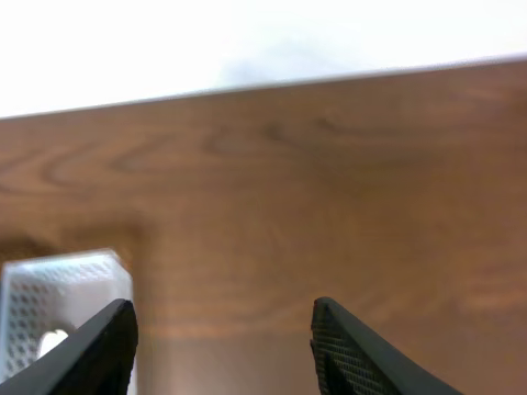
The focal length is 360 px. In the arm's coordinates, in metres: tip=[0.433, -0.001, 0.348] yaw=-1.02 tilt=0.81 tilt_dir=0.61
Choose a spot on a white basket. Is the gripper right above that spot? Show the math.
White basket: pixel (58, 289)
Spot straight below the gripper: (237, 336)
Offset right in the image ≈ -0.230 m
Offset up in the image ≈ 0.054 m
Image right, in the arm's axes = (cos(yaw), sin(yaw)) = (cos(-1.02), sin(-1.02)) = (0.523, -0.852)
Image up, in the arm's axes = (-sin(yaw), cos(yaw)) = (0.852, 0.523)
Move = offset right × image right + offset up × image up = -0.230 × (0.523, -0.852) + 0.054 × (0.852, 0.523) = (-0.074, 0.224) m
Goal = tip + move = (0.433, -0.001) + (-0.074, 0.224) = (0.359, 0.223) m
Length of the move = √((-0.074)² + 0.224²) = 0.236 m
Lined up (within 0.02 m)? 0.236 ≥ 0.02, so no
